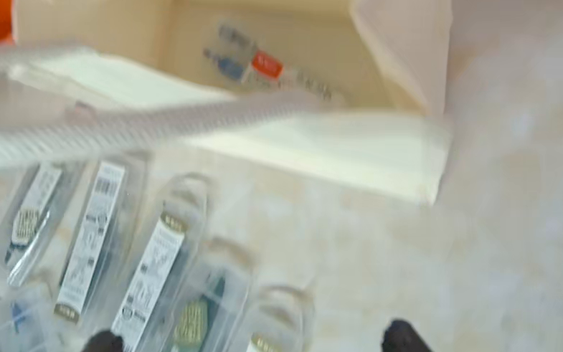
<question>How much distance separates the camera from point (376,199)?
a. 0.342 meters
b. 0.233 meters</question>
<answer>a</answer>
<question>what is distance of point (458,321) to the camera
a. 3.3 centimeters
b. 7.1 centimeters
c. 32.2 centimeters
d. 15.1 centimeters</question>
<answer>c</answer>
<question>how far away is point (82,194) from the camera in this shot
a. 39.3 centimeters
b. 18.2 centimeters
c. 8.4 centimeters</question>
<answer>a</answer>
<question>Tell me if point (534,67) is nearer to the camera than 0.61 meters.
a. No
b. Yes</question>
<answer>b</answer>
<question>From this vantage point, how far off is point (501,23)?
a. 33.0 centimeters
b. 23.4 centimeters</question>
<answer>a</answer>
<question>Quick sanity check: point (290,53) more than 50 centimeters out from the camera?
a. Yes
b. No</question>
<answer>b</answer>
